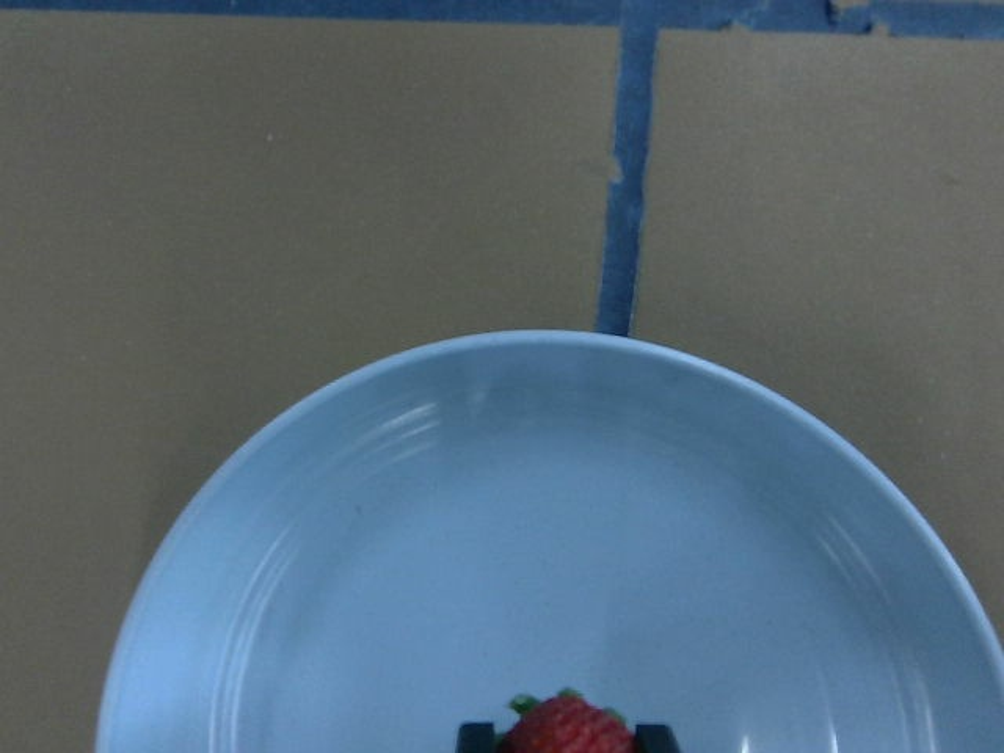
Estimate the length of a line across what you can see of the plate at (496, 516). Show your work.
Physical span ≈ 17.0 cm
Edge pixels: (165, 542), (938, 542)
Span in the image = 938 - 165 = 773 px
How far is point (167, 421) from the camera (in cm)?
19.7
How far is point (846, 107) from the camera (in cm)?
18.6
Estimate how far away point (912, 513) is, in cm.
15.2
